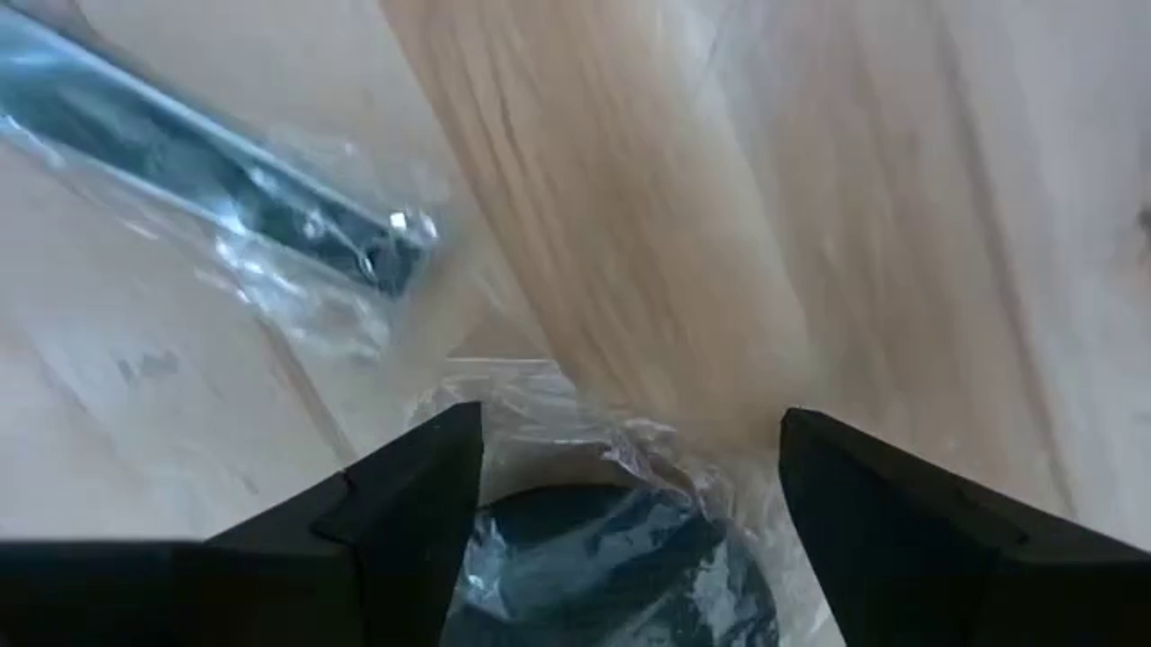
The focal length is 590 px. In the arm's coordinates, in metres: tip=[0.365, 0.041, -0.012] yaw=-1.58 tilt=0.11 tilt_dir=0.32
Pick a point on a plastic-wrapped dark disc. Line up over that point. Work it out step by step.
Plastic-wrapped dark disc: pixel (601, 565)
Where the gripper would land: (633, 426)
Error right in the image ~ -0.006 m
Error up in the image ~ -0.025 m
Image right, in the arm's axes = (cos(yaw), sin(yaw)) = (cos(-1.58), sin(-1.58)) = (-0.009, -1.000)
Image up, in the arm's axes = (-sin(yaw), cos(yaw)) = (1.000, -0.009)
Move = error right * image right + error up * image up = -0.006 * (-0.009, -1.000) + (-0.025) * (1.000, -0.009) = (-0.025, 0.006) m
Target = tip + move = (0.365, 0.041) + (-0.025, 0.006) = (0.340, 0.047) m
Distance to move = sqrt((-0.025)**2 + 0.006**2) = 0.026 m
Already lined up (within 0.02 m)? 0.026 >= 0.02, so no
